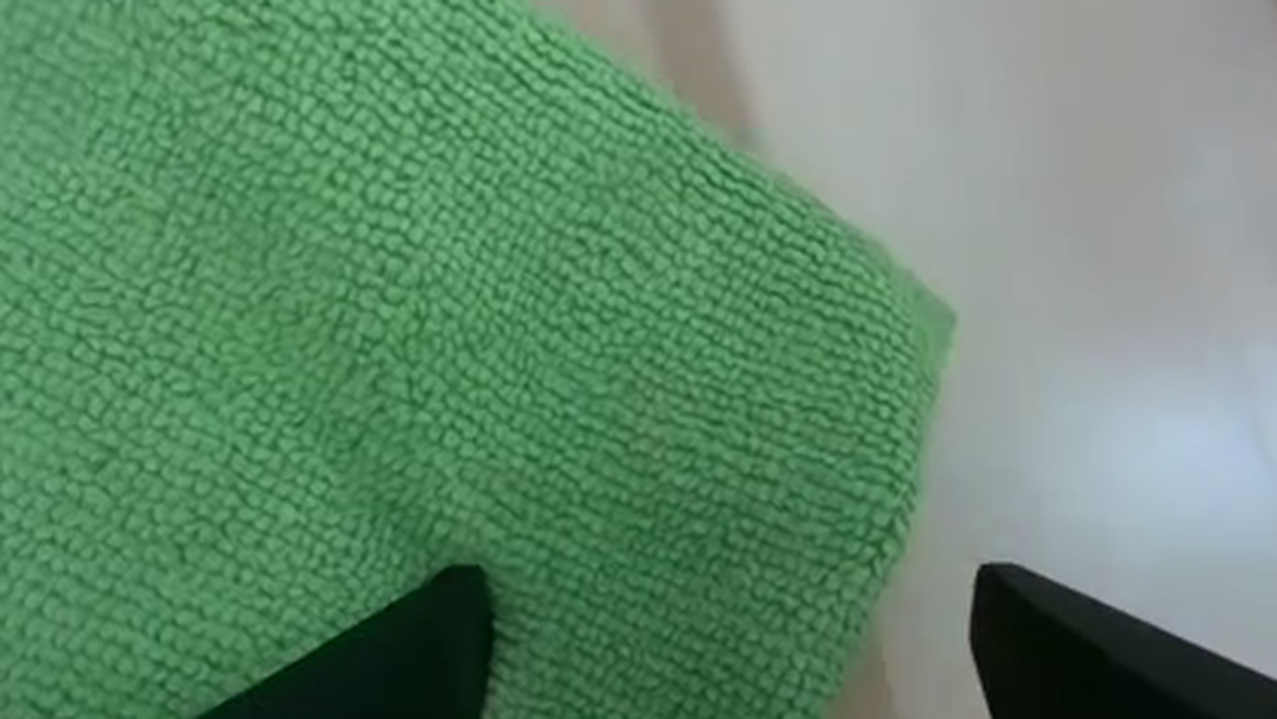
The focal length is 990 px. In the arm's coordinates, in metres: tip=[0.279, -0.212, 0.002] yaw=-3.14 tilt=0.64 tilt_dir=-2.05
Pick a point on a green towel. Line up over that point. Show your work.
Green towel: pixel (232, 295)
Going straight down, the gripper lands at: (700, 614)
Gap right in the image ≈ -0.055 m
Gap up in the image ≈ 0.035 m
Image right, in the arm's axes = (cos(yaw), sin(yaw)) = (cos(-3.14), sin(-3.14)) = (-1.000, -0.002)
Image up, in the arm's axes = (-sin(yaw), cos(yaw)) = (0.002, -1.000)
Move = gap right × image right + gap up × image up = -0.055 × (-1.000, -0.002) + 0.035 × (0.002, -1.000) = (0.055, -0.035) m
Goal = tip + move = (0.279, -0.212) + (0.055, -0.035) = (0.334, -0.247) m
Distance to move = √(0.055² + (-0.035)²) = 0.065 m
Lined up before the move (within 0.02 m)? 0.065 ≥ 0.02, so no
